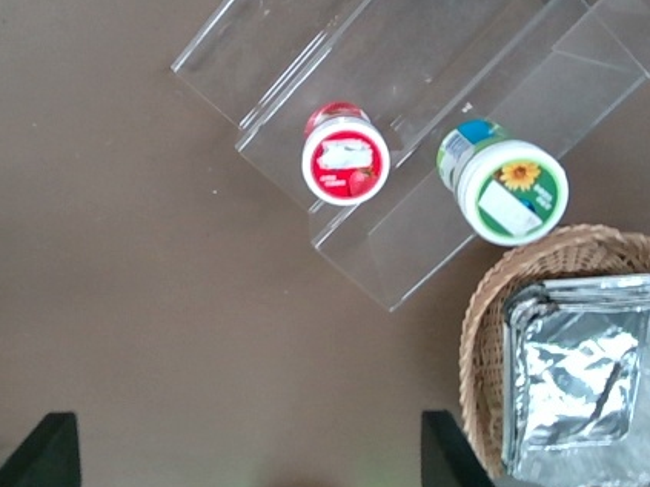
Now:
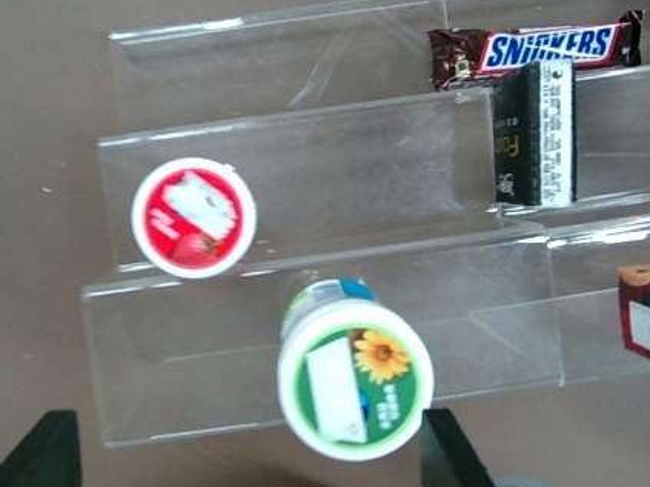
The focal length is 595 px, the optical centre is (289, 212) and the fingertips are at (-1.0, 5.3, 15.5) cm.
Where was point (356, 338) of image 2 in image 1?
[499, 175]
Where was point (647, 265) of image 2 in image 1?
out of view
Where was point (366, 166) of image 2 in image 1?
[414, 27]
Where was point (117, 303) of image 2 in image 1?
[336, 237]
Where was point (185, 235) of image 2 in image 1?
[349, 178]
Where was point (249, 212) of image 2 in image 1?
[374, 136]
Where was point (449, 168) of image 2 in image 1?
out of view
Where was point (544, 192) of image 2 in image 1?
out of view
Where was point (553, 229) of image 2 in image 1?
out of view
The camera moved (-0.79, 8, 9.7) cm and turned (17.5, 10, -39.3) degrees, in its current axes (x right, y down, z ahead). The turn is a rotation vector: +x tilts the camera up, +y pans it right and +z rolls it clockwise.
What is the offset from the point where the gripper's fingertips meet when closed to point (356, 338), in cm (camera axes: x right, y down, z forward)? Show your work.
In image 1: (499, 175)
Lens distortion: small
With the camera's turn undone = (499, 175) rotated by (-17.5, -10, 39.3) degrees = (318, 455)
Parallax in y = 455 − 338 = 117 px
Pixels from centre = 455 − 212 = 243 px
Depth = (focal length × move down − pixels from centre × move ahead) ÷ parallax = (595 × 8 − 243 × 9.7) ÷ 117 = (4760 − 2357.1) ÷ 117 = 2402.9 ÷ 117 = 20.5 cm
Right of the camera = (x − centre x) × depth ÷ focal length = (356 − 289) × 20.5 ÷ 595 = 2.3 cm
Down from the camera = (y − centre y) × depth ÷ focal length = (338 − 212) × 20.5 ÷ 595 = 4.3 cm
From the fingertips = (right, down, depth) − fingertips = (2.3, 4.3, 20.5) − (-1.0, 5.3, 15.5) = (3.3, -1.0, 5.0) cm
Between the fingers? no
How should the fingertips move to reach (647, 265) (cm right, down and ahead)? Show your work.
In image 1: out of view, so can't triangulate
Depth ≈ 28.5 cm
Right of the camera ≈ 17.3 cm
Down from the camera ≈ 2.5 cm
From the fingertips = (right, down, depth) − fingertips = (17.3, 2.5, 28.5) − (-1.0, 5.3, 15.5) = (18.3, -2.8, 13.0) cm
Between the fingers? no
